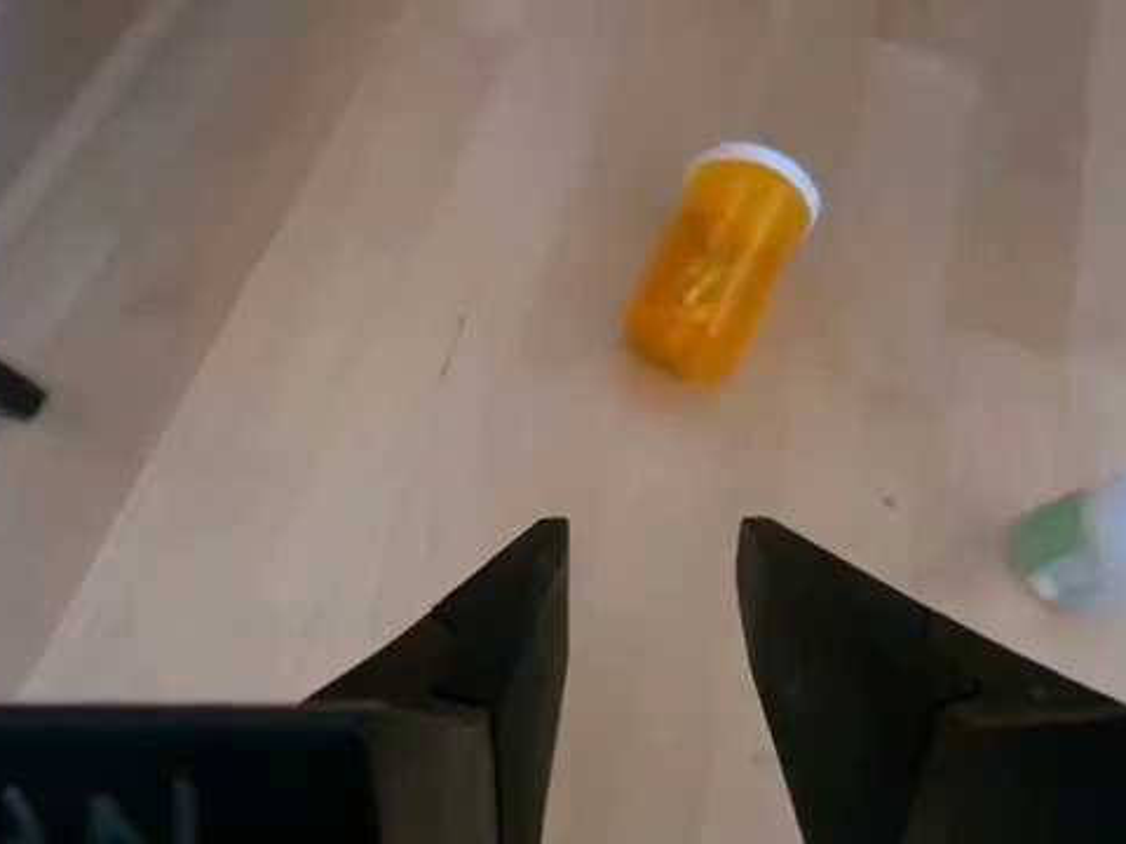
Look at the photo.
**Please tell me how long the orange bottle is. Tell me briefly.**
Best guess, 76 mm.

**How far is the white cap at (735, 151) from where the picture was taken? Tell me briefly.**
The camera is 243 mm from the white cap at (735, 151).

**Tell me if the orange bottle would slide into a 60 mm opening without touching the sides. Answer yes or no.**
yes

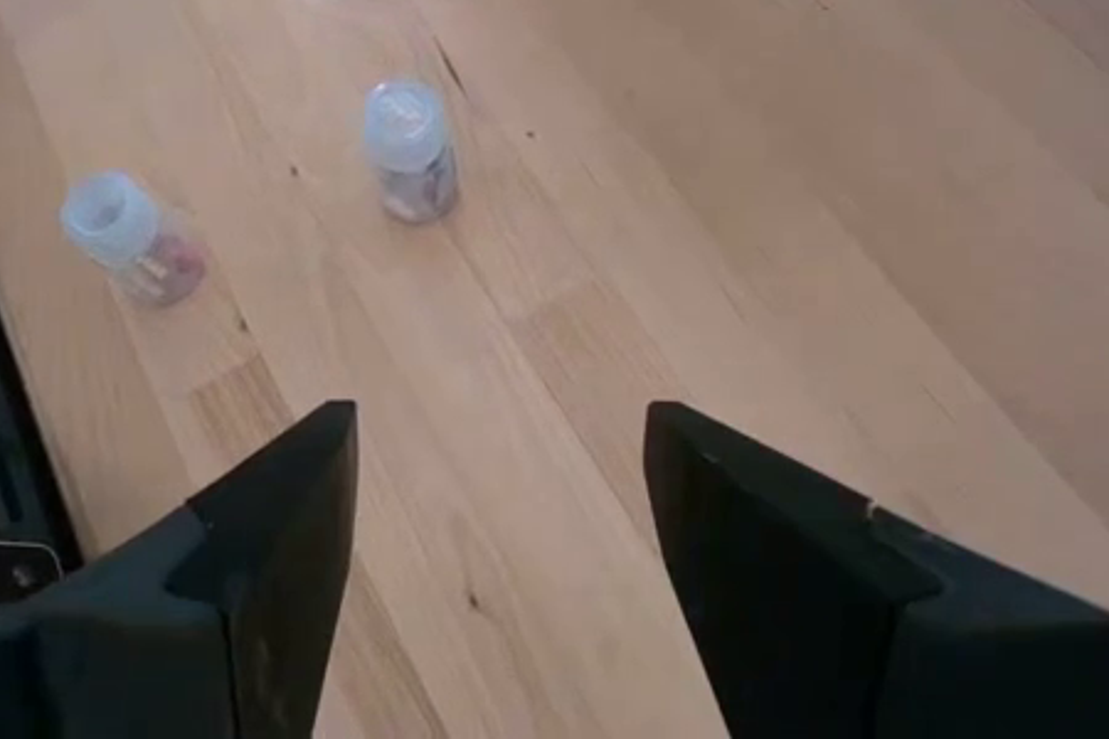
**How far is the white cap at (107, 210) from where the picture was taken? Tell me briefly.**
The camera is 300 mm from the white cap at (107, 210).

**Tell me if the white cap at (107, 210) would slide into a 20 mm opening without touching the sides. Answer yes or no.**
no

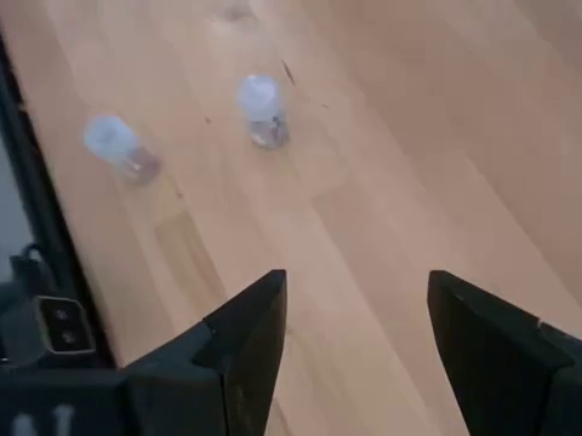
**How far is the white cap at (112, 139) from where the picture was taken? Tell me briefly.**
The camera is 288 mm from the white cap at (112, 139).

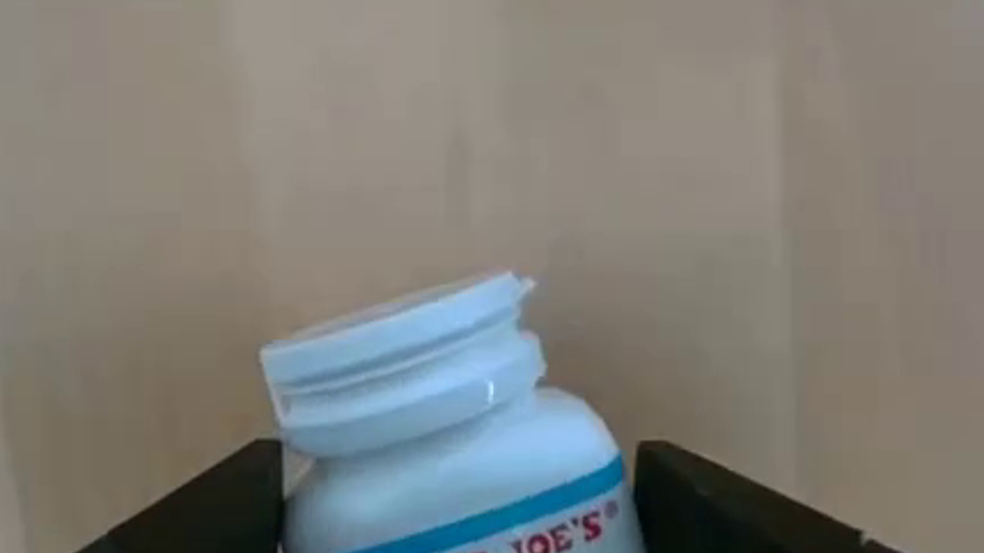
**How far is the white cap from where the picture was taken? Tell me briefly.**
The camera is 91 mm from the white cap.

